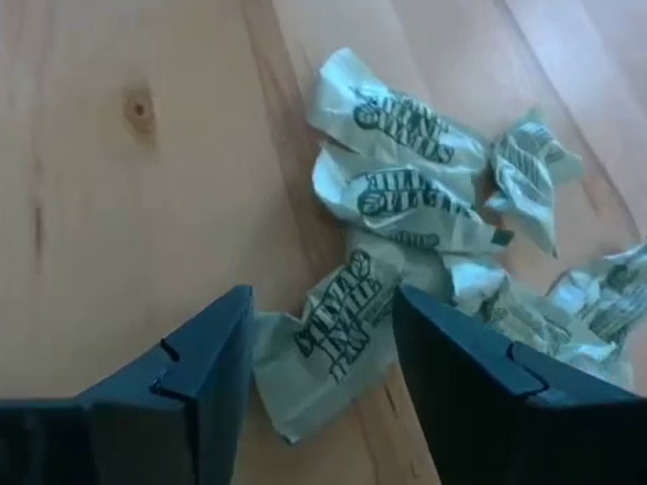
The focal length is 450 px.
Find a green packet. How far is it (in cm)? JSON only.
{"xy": [371, 117], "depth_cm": 13.0}
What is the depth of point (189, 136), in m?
0.125
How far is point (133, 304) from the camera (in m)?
0.106
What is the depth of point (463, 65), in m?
0.157
